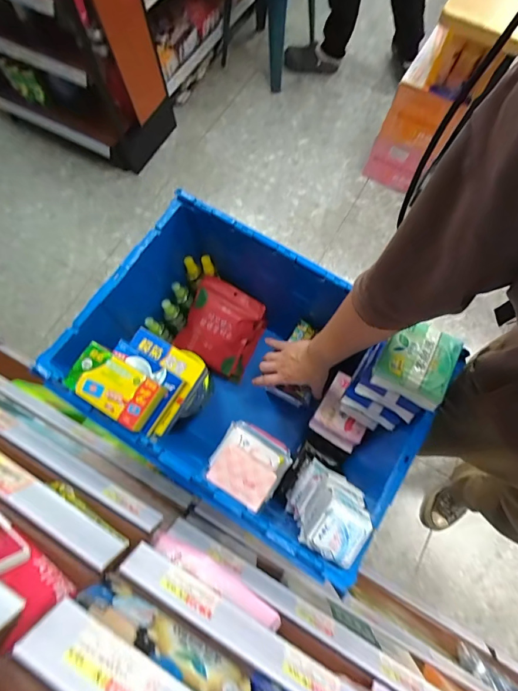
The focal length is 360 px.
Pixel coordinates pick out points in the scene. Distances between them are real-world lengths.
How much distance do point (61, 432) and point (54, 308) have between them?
3.204ft

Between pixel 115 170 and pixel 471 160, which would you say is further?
pixel 115 170

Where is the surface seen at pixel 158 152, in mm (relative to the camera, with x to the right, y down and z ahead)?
(-490, -938, 1763)

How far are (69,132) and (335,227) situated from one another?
1.28 metres

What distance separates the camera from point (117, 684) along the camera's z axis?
0.22 metres

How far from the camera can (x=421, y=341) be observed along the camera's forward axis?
555mm

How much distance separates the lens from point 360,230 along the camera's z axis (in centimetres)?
170.4

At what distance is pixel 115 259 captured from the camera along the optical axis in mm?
1592

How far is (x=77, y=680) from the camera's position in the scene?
0.21 meters

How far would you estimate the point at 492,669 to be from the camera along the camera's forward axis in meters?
1.00

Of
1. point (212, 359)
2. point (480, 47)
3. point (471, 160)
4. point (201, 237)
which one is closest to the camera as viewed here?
point (471, 160)

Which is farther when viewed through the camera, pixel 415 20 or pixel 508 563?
pixel 415 20

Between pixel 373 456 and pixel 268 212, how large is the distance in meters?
1.29

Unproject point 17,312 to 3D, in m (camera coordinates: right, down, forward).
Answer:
(-1.039, -0.143, 1.563)

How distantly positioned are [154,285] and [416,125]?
132.9 cm

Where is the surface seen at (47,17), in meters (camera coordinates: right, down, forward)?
(-0.728, -1.125, 1.246)

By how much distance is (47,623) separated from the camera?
0.23m

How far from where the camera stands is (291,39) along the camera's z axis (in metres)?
1.92

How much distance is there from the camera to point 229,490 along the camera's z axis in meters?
0.54

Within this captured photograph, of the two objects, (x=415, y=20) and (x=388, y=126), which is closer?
(x=388, y=126)

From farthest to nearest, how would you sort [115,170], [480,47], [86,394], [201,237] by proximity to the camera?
[115,170]
[480,47]
[201,237]
[86,394]

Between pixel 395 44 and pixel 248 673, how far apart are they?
2.60 metres

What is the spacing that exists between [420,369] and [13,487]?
1.758 feet
